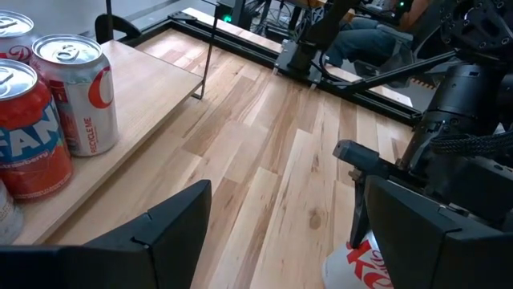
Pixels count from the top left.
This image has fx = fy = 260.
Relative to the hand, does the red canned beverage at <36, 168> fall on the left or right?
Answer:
left
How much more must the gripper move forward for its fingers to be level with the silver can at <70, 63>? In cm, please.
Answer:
14.2 cm
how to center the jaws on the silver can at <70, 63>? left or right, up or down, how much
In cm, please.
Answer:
left: 17.7 cm, up: 4.7 cm
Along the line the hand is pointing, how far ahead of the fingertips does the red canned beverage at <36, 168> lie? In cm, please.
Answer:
10.9 cm
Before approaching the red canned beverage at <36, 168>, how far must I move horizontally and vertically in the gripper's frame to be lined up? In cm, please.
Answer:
left: 20.6 cm, down: 4.0 cm
